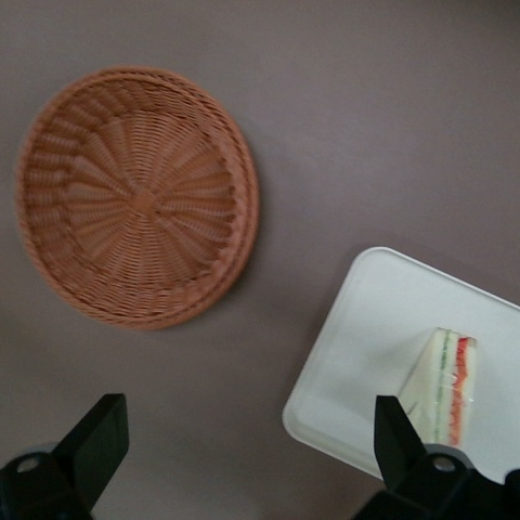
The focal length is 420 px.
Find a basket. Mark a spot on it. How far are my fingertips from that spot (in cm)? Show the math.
Where the fingertips would meet: at (254, 400), depth ~ 16.3 cm
Basket: at (137, 197), depth ~ 51.2 cm
Forward = object depth - fingertip depth = 51.2 - 16.3 = 34.9 cm
Right of the fingertips ~ -16.9 cm
Down from the fingertips ~ -13.5 cm
Distance = sqrt(forward**2 + right**2 + down**2) = sqrt(34.9**2 + (-16.9)**2 + (-13.5)**2) = 41.1 cm
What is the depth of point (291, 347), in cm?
52.3
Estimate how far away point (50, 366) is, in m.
0.568
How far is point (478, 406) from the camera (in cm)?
50.4
